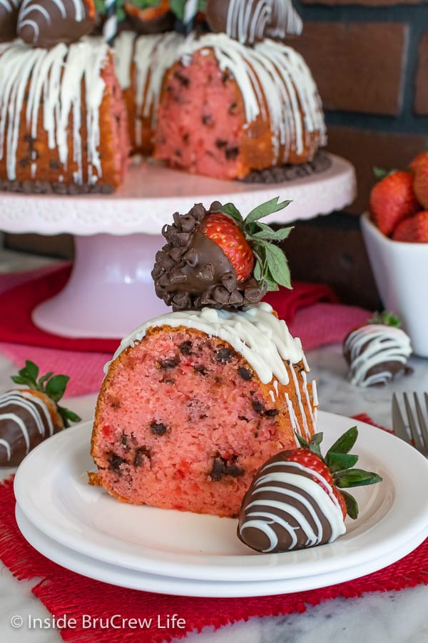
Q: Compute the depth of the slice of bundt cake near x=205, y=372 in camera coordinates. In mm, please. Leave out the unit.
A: 532
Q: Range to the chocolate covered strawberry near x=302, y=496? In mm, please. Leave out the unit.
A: 487
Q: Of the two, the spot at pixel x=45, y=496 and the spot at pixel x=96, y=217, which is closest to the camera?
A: spot at pixel x=45, y=496
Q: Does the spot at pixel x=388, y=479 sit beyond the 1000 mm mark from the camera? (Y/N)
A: N
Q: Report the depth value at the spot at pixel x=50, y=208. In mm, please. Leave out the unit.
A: 740
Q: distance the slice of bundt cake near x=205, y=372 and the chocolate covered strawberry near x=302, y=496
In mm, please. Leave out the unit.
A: 72
